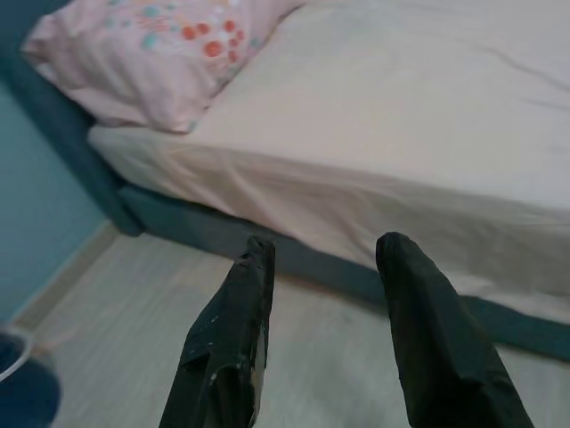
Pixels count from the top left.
### Which has the larger distance to the camera, the spot at pixel (429, 211) or the spot at pixel (348, 252)?
spot at pixel (348, 252)

### Of the spot at pixel (128, 386) and the spot at pixel (341, 197), is the latter farther from the camera?
nope

### Taking depth into account, what's the distance between the spot at pixel (216, 116) and the spot at pixel (341, 197) (inches)?
11.9

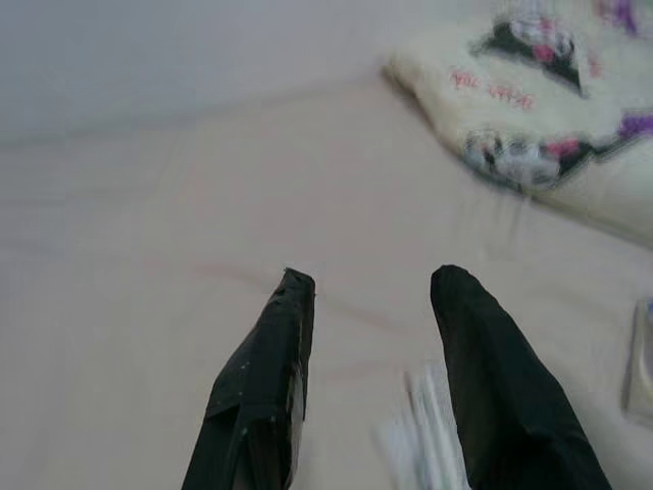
### Which has the larger distance to the camera, the spot at pixel (336, 245) or the spot at pixel (110, 389)?
spot at pixel (336, 245)

### Of the spot at pixel (391, 126) and the spot at pixel (219, 378), is the latter farther from the camera?
nope

### Taking depth into account, what's the distance between the spot at pixel (391, 126) and the spot at pixel (219, 378) (inches)?
29.1

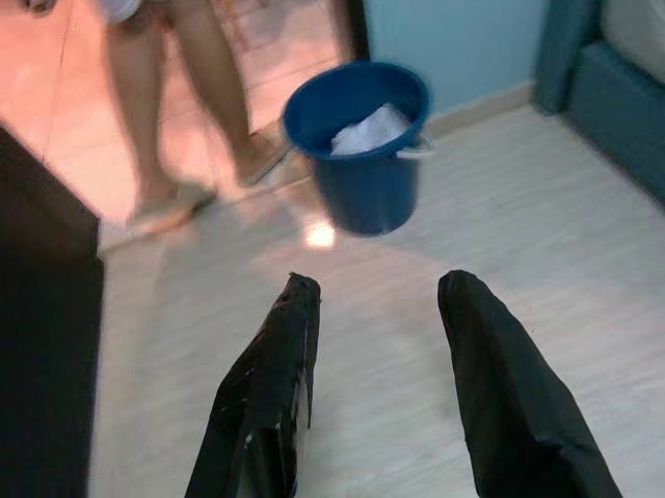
### Which has the larger distance to the camera, the spot at pixel (106, 329) or the spot at pixel (623, 47)?
spot at pixel (106, 329)

### Of the spot at pixel (361, 27) and the spot at pixel (142, 245), is the latter farther from the camera?
yep

### Taking depth into account, what's the distance between the spot at pixel (361, 27) and the spot at pixel (623, 47) (inches)?
19.8

